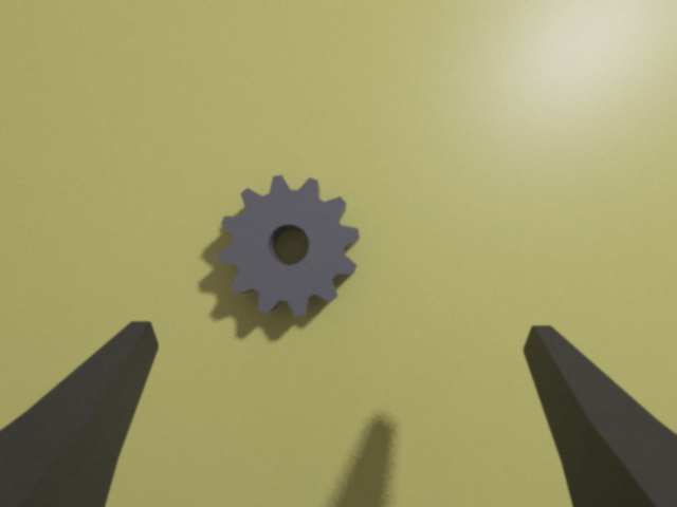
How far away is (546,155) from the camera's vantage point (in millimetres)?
173

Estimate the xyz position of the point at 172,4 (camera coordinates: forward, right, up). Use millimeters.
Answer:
(177, -67, 100)

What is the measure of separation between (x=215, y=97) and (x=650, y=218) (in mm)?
177

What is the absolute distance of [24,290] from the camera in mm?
171

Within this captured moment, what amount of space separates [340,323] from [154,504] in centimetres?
9.7

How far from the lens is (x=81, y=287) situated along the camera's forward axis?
17.1 centimetres

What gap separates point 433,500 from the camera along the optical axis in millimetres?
165

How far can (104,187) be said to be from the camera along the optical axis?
173 mm

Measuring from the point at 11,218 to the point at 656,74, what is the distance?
26.1cm

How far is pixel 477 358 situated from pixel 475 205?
0.059 meters

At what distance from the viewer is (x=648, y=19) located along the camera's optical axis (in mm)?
176

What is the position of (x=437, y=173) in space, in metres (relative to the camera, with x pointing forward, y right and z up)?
(0.173, 0.039, 0.031)

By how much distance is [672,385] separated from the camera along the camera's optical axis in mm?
168

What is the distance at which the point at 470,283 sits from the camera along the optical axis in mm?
170
